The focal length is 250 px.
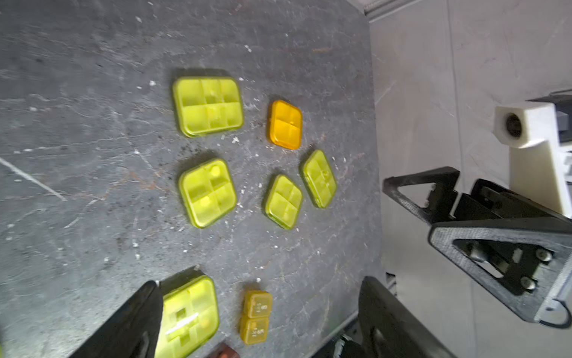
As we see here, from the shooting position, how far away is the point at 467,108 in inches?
25.79

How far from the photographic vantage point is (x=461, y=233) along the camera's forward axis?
196 mm

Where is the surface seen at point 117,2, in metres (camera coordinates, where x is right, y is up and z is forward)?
(-0.183, 0.179, 0.240)

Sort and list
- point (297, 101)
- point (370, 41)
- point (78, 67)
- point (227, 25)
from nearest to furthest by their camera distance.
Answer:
point (78, 67) → point (227, 25) → point (297, 101) → point (370, 41)

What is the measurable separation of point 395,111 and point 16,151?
0.808m

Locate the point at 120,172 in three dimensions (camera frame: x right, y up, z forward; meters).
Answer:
(-0.174, 0.007, 0.250)

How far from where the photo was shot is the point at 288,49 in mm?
456

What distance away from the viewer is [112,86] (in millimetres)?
241

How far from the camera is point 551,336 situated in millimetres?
609

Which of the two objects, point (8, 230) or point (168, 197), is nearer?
point (8, 230)

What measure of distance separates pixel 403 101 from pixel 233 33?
0.564m

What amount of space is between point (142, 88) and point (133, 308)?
0.258m

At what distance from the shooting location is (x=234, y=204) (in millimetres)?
341

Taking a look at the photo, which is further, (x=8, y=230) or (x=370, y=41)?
(x=370, y=41)

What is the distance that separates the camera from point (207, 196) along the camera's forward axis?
1.014ft

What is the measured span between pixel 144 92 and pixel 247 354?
0.362m

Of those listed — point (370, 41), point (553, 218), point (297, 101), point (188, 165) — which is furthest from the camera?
point (370, 41)

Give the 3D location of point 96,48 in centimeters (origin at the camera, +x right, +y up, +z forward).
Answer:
(-19.3, 12.4, 22.8)

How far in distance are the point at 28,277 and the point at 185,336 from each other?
0.160 meters

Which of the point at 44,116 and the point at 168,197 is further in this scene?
the point at 168,197

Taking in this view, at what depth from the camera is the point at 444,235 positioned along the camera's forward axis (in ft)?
0.651

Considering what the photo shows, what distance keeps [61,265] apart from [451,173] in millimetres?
393

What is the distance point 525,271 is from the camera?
196 millimetres
